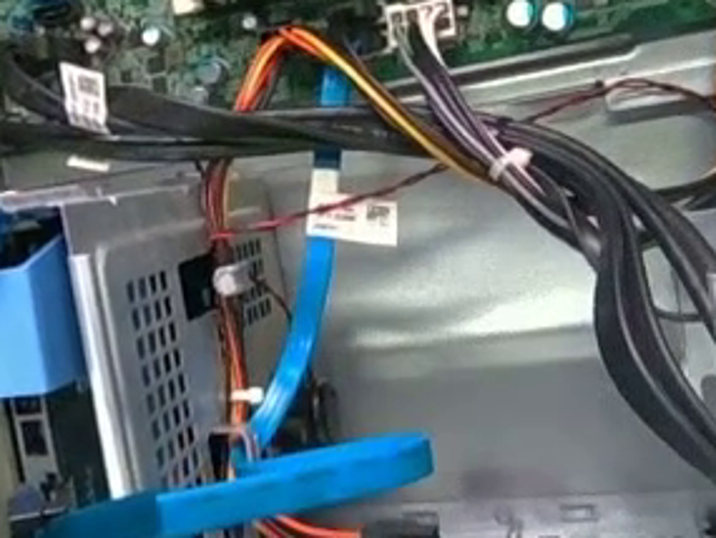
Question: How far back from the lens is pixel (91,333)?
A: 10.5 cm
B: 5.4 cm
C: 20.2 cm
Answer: C

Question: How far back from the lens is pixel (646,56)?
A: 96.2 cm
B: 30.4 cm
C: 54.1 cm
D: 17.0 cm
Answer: B

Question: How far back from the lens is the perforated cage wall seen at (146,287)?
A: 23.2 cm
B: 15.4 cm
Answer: A

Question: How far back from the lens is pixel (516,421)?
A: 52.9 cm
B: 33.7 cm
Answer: B

